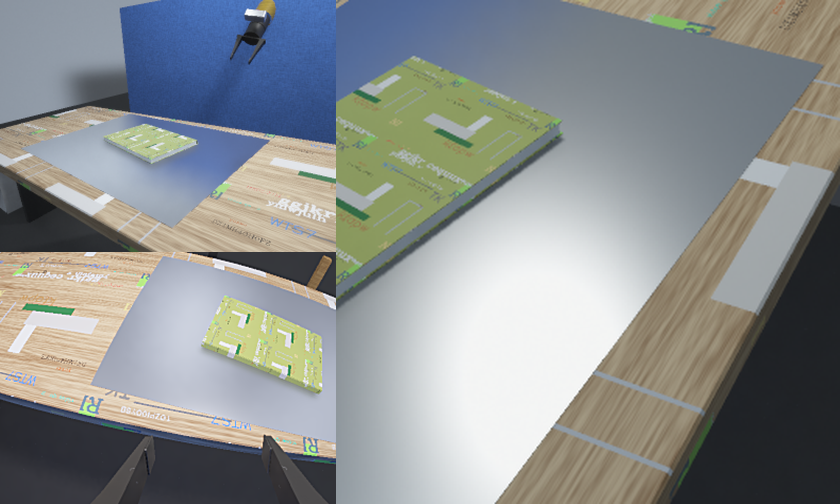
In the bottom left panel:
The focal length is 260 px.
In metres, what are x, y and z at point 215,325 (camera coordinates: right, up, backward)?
(0.087, 0.099, -0.469)

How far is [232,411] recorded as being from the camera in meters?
0.377

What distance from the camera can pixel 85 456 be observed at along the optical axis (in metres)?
1.203

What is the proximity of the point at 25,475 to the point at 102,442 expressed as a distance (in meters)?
0.452

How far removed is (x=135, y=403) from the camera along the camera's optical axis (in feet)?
1.224

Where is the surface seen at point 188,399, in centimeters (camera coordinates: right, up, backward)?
(3.1, -3.2, -38.4)

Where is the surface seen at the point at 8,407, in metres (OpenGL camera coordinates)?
(-0.945, -0.155, -1.312)

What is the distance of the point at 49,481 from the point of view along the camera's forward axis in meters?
1.108

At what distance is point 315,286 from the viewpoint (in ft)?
4.782

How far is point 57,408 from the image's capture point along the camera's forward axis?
361 millimetres

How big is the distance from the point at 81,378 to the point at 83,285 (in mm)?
256

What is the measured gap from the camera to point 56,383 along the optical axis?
38.1 cm

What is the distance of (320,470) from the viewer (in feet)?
4.047

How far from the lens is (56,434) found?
1255 millimetres
